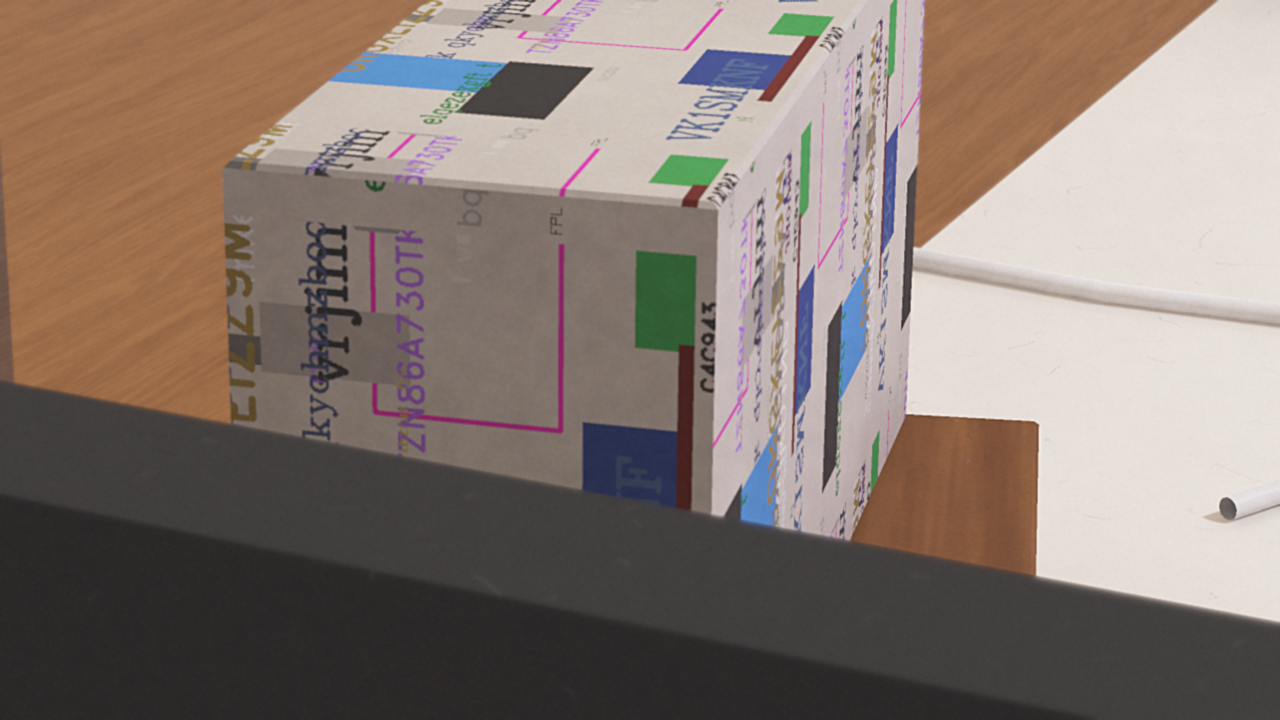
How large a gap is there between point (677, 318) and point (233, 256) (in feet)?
0.20

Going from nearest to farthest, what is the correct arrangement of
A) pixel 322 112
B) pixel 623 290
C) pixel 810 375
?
pixel 623 290, pixel 322 112, pixel 810 375

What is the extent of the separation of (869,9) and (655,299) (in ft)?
0.37

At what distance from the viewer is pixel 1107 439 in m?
0.75

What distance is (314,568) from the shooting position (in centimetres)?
23.6

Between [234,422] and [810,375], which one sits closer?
[234,422]

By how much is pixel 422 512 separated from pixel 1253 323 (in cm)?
61.2

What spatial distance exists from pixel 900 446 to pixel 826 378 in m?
0.09

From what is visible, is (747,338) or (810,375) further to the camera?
(810,375)

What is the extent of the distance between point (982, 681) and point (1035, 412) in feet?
1.82

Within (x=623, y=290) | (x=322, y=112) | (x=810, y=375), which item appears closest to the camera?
(x=623, y=290)

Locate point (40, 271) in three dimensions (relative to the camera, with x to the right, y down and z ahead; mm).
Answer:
(-533, -79, 2900)

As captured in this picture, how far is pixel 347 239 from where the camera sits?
421mm

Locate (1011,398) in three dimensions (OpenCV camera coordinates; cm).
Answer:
(8.9, 0.9, 77.8)

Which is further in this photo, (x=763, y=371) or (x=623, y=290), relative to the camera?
(x=763, y=371)

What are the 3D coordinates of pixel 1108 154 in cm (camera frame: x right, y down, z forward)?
(13.9, -6.1, 96.8)

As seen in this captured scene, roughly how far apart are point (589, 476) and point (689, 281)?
0.101ft

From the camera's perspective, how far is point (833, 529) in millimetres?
525

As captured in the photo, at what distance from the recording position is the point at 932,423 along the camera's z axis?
596mm

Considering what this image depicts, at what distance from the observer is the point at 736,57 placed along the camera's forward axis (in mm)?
473

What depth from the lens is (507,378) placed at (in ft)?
1.39

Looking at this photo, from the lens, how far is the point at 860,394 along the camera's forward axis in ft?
1.77

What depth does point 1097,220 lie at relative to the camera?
35.76 inches
